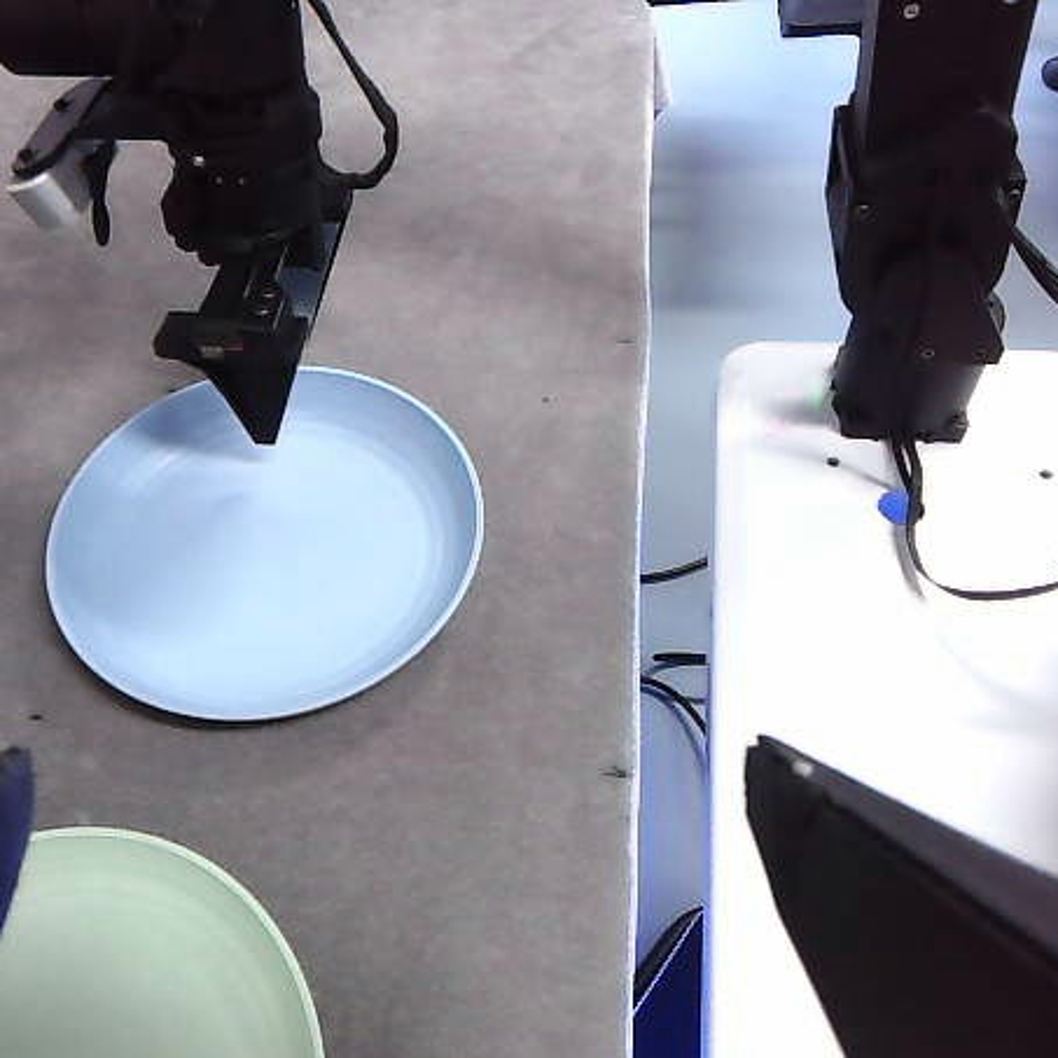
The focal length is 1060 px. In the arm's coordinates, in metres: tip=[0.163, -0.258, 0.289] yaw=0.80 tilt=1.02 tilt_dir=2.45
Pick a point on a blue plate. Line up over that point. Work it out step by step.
Blue plate: pixel (262, 547)
Where the gripper would land: below the picture
Gap right in the picture ≈ -0.096 m
Gap up in the picture ≈ 0.252 m
Picture right, in the arm's axes = (cos(yaw), sin(yaw)) = (cos(0.80), sin(0.80)) = (0.697, 0.717)
Picture up, in the arm's axes = (-sin(yaw), cos(yaw)) = (-0.717, 0.697)
Move = gap right × picture right + gap up × picture up = -0.096 × (0.697, 0.717) + 0.252 × (-0.717, 0.697) = (-0.248, 0.107) m
Goal = tip + move = (0.163, -0.258) + (-0.248, 0.107) = (-0.085, -0.151) m
Distance to move = √((-0.248)² + 0.107²) = 0.270 m
Lined up before moving (within 0.02 m)? 0.270 ≥ 0.02, so no
